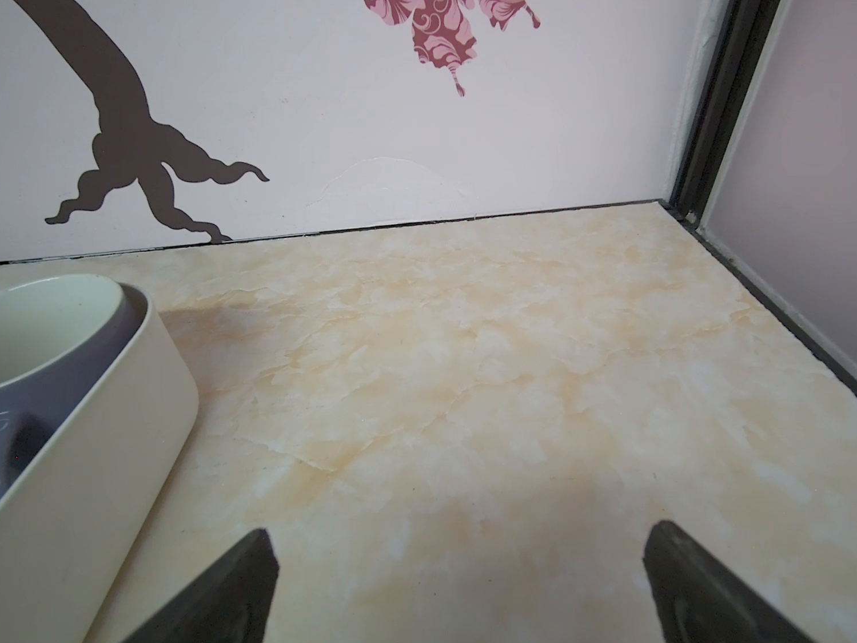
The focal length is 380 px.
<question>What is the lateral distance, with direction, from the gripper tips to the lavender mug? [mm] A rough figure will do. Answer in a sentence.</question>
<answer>That's 238 mm to the left.</answer>
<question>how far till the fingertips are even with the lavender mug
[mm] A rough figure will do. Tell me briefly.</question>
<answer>Roughly 122 mm.</answer>
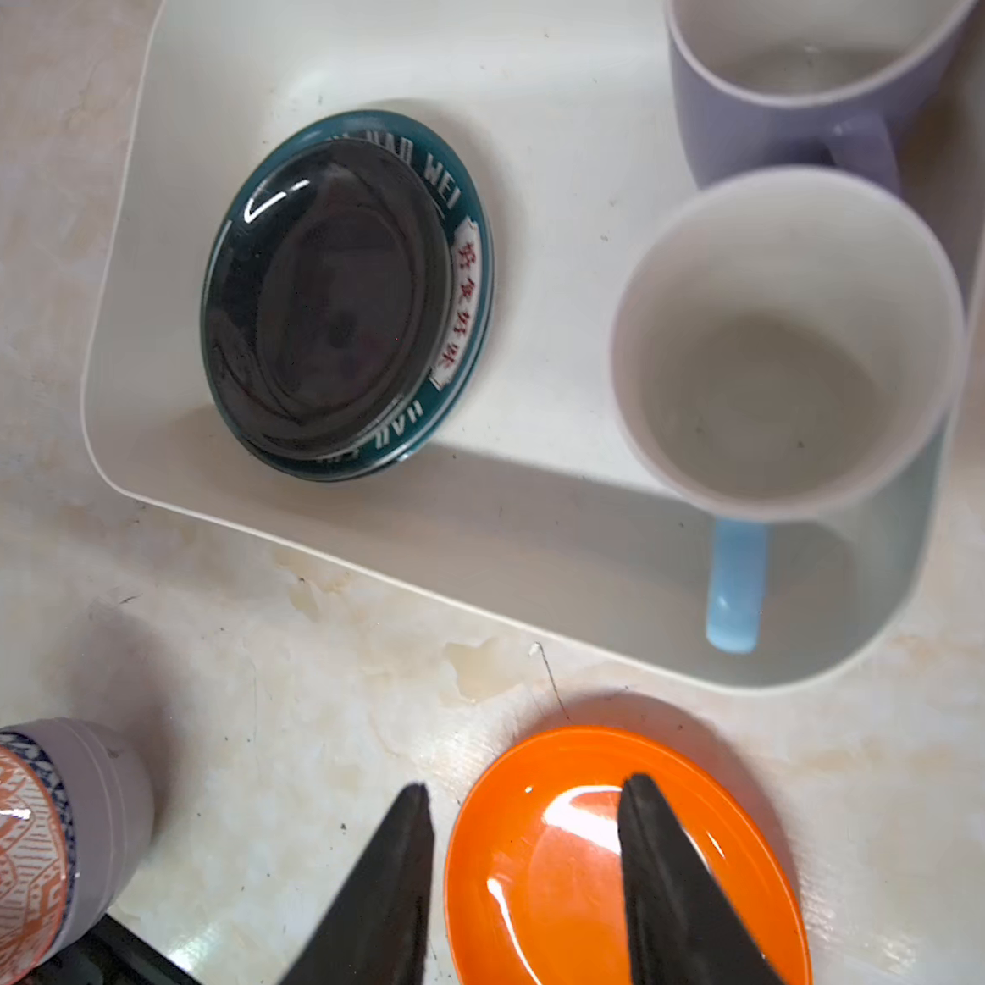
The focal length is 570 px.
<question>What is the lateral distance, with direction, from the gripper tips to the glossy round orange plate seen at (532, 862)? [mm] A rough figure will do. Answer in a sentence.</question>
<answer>That's 5 mm to the right.</answer>
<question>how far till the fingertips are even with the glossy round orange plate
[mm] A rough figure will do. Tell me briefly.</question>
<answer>Roughly 101 mm.</answer>
